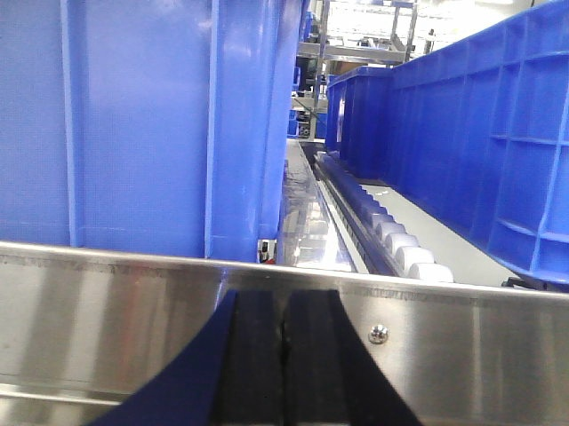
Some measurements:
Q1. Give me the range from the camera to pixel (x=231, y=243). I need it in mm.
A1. 236 millimetres

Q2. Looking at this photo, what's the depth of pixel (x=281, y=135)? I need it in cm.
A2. 25.0 centimetres

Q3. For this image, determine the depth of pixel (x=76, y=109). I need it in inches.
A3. 8.3 inches

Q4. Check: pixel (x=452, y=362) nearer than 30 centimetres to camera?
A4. Yep

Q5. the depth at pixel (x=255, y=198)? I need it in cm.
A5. 23.3 centimetres

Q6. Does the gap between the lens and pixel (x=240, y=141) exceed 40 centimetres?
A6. Nope

